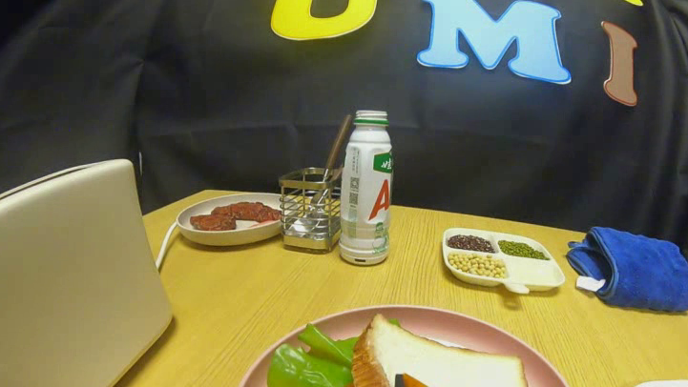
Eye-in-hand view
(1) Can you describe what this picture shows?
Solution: A wooden table in front of a black cloth backdrop with colourful letters holds a pink plate with bread and green leaves, a white bottle, a metal basket of utensils, a plate of reddish-brown meat-like pieces, a divided dish of beans and a blue towel.
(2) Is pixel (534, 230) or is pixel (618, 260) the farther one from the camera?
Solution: pixel (534, 230)
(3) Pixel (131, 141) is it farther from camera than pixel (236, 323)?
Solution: yes
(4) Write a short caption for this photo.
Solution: Food and tableware on a wooden table
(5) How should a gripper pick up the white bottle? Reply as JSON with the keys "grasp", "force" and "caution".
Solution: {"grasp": "around the middle of the body, from the side", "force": "gentle but firm", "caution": "keep it upright, as it seems to have no cap and could spill"}
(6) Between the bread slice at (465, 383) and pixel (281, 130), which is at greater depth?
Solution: pixel (281, 130)
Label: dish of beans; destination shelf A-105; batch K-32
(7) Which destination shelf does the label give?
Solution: A-105
